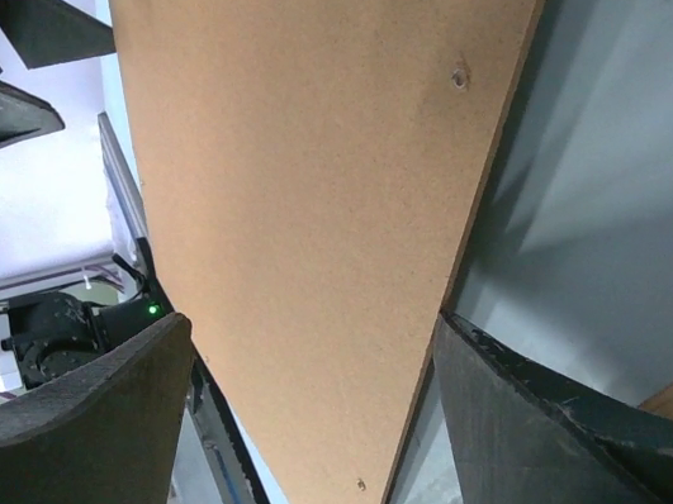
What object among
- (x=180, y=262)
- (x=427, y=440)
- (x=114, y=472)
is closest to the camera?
(x=114, y=472)

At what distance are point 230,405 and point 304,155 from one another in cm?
28.5

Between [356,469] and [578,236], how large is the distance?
16.3 cm

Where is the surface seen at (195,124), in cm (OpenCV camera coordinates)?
(-8.1, -7.3, 31.0)

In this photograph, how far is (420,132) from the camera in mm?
150

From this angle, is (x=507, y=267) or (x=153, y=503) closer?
(x=153, y=503)

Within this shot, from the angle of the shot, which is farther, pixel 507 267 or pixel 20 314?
pixel 20 314

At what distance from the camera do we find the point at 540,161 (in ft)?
0.413

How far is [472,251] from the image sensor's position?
152 mm

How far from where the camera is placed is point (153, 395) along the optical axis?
10.7cm

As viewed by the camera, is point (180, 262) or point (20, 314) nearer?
point (180, 262)

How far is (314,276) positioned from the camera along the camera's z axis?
0.231 meters

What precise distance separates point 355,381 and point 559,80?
0.472ft

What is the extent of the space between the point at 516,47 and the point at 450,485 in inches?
5.61

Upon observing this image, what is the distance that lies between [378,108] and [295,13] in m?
0.056

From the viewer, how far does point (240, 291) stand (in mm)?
325

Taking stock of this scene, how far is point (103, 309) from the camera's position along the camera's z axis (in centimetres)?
54.7

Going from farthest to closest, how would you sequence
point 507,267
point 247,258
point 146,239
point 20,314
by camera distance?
point 146,239 > point 20,314 > point 247,258 > point 507,267

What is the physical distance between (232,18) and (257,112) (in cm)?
4.3

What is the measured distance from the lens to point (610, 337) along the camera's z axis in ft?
0.394

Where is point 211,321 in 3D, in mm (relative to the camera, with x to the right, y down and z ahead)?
(-94, 52, 404)

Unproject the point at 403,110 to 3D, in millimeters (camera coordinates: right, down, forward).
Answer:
(18, -39, 153)

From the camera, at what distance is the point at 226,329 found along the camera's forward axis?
0.374 meters
